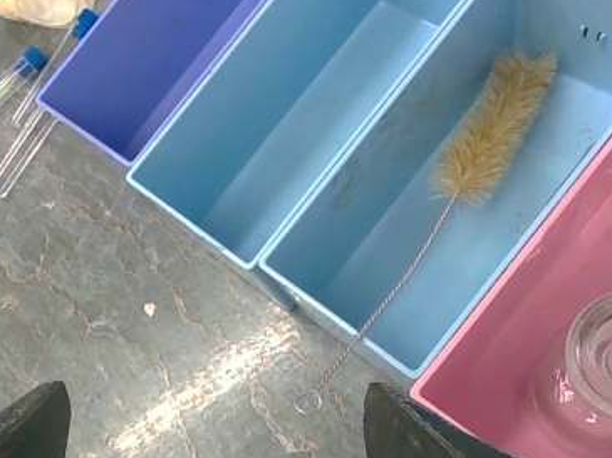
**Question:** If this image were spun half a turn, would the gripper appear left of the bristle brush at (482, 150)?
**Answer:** no

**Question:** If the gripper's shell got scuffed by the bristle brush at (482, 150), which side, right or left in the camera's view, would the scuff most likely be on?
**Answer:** right

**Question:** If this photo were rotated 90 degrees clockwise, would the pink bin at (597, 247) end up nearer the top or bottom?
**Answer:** bottom

